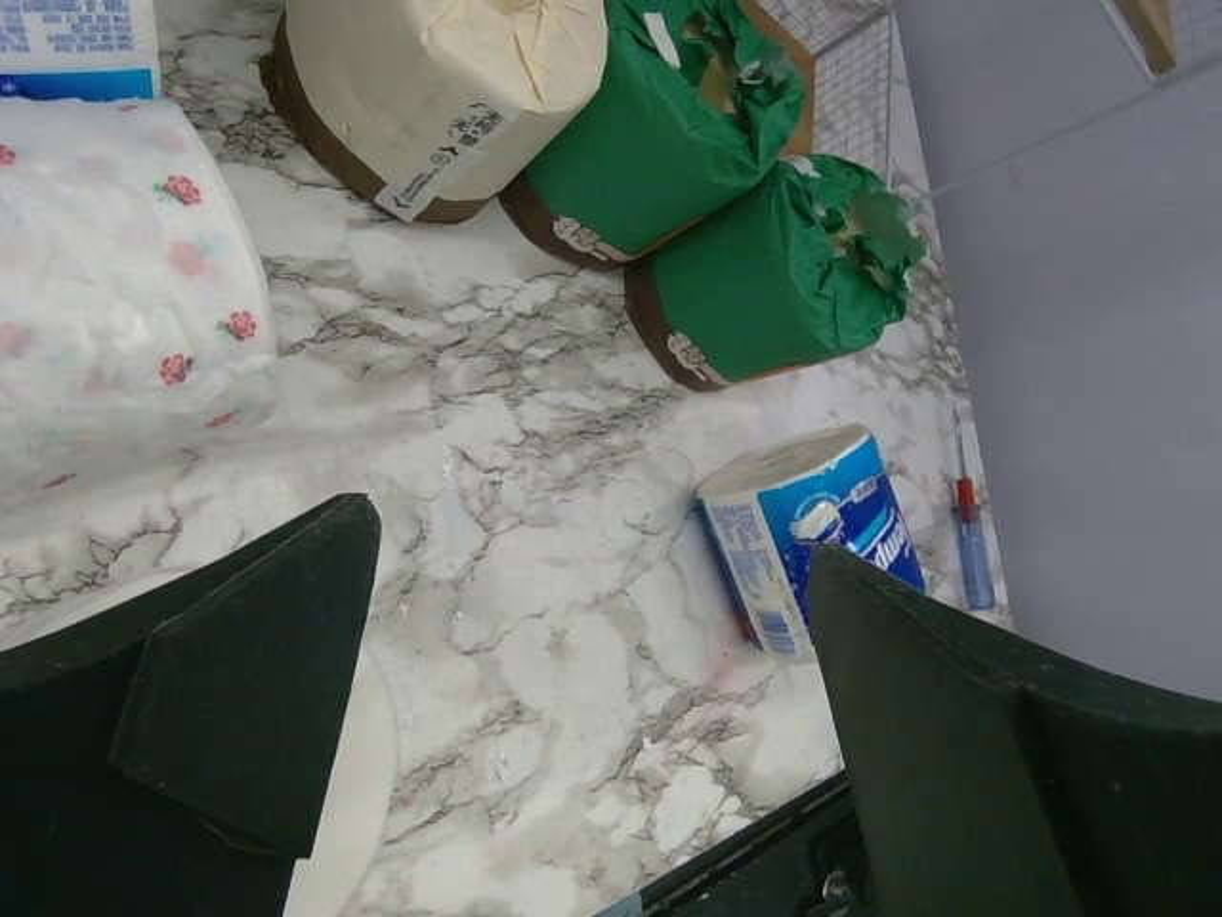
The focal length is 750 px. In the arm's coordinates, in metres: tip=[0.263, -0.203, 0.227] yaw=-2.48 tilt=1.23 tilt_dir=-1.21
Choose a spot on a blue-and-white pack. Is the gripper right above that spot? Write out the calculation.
Blue-and-white pack: at (791, 497)
Going straight down, the gripper lands at: (272, 611)
Offset right in the image ≈ 0.235 m
Offset up in the image ≈ 0.064 m
Image right, in the arm's axes = (cos(yaw), sin(yaw)) = (cos(-2.48), sin(-2.48)) = (-0.789, -0.614)
Image up, in the arm's axes = (-sin(yaw), cos(yaw)) = (0.614, -0.789)
Move = offset right × image right + offset up × image up = 0.235 × (-0.789, -0.614) + 0.064 × (0.614, -0.789) = (-0.146, -0.195) m
Goal = tip + move = (0.263, -0.203) + (-0.146, -0.195) = (0.117, -0.398) m
Length of the move = √((-0.146)² + (-0.195)²) = 0.244 m
Lined up (within 0.02 m)? 0.244 ≥ 0.02, so no
